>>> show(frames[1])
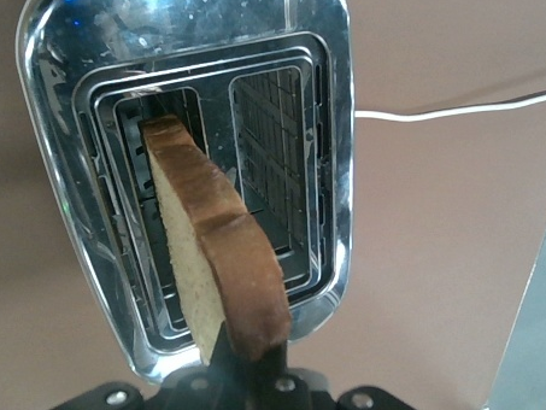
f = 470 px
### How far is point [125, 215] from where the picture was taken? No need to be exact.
About 23 centimetres.

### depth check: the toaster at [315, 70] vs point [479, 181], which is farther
Point [479, 181] is deeper.

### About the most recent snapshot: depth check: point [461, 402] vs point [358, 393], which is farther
Point [461, 402] sits farther back.

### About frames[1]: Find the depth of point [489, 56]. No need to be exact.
51 centimetres.

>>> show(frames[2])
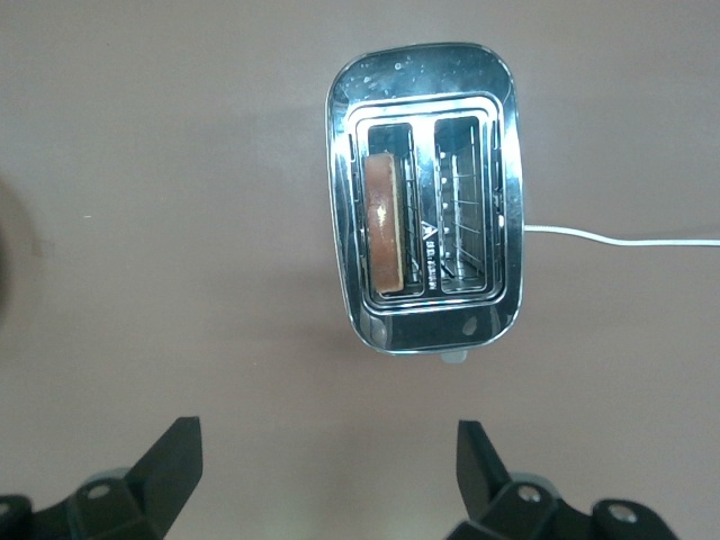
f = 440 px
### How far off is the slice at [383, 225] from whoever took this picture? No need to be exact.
The camera is 30 centimetres from the slice at [383, 225].

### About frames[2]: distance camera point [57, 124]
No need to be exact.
It's about 52 centimetres away.

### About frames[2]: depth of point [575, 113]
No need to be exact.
51 centimetres.

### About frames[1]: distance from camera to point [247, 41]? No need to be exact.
I'd estimate 20 centimetres.

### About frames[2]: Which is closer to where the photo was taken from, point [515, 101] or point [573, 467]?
point [515, 101]

